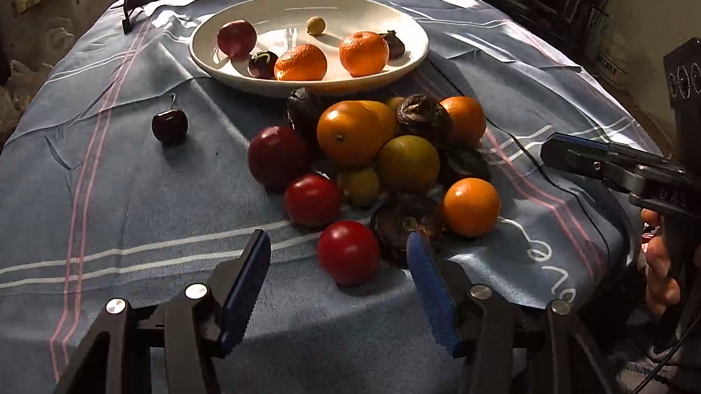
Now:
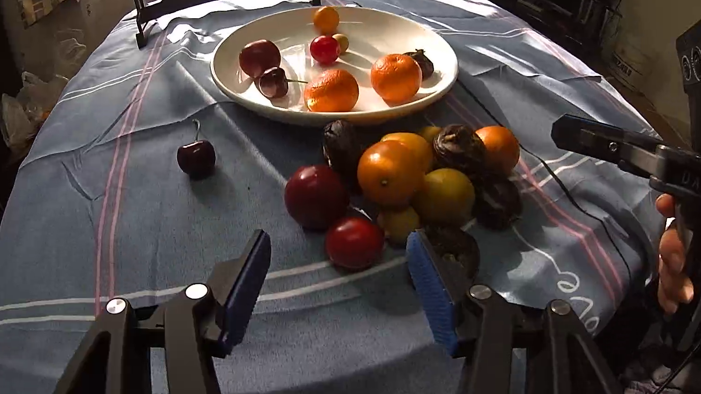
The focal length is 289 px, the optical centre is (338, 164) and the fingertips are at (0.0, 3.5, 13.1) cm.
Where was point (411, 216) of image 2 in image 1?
[371, 178]
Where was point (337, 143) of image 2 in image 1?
[300, 106]
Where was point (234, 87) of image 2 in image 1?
[210, 63]
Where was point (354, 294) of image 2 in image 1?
[313, 251]
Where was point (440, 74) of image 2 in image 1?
[410, 54]
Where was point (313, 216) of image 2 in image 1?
[274, 176]
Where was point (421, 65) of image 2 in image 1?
[391, 45]
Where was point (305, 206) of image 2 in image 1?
[266, 166]
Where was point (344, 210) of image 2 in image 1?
[305, 170]
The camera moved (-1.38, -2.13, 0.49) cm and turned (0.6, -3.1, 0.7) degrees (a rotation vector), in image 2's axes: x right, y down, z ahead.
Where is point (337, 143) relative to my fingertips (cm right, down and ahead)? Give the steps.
In image 1: (300, 106)
Lens distortion: small
With the camera's turn undone = (300, 106) rotated by (-0.6, 3.1, -0.7) degrees = (315, 110)
Shift in y = 110 - 143 = -33 px
Pixels from centre = 110 - 164 = -54 px
Depth = (focal length × move down - pixels from centre × move ahead) / shift = (289 × (-2.13) - (-54) × 0.49) / (-33) = (-615.57 - (-26.46)) / (-33) = -589.11 / (-33) = 17.9 cm
Right of the camera = (x - centre x) × depth / focal length = (337 - 338) × 17.9 / 289 = -0.1 cm
Down from the camera = (y - centre y) × depth / focal length = (143 - 164) × 17.9 / 289 = -1.3 cm
Offset = (right, down, depth) - fingertips = (-0.1, -1.3, 17.9) - (0.0, 3.5, 13.1) = (-0.1, -4.8, 4.8) cm
If I closed now, would that point be between the fingertips? no
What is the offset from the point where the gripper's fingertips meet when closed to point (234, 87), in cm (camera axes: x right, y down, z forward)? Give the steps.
In image 1: (210, 63)
Lens distortion: too large to triangulate
Estimated depth ≈ 25.3 cm
Right of the camera ≈ -9.7 cm
Down from the camera ≈ -7.2 cm
Offset = (right, down, depth) - fingertips = (-9.7, -7.2, 25.3) - (0.0, 3.5, 13.1) = (-9.7, -10.7, 12.2) cm
If I closed now, would that point be between the fingertips? no
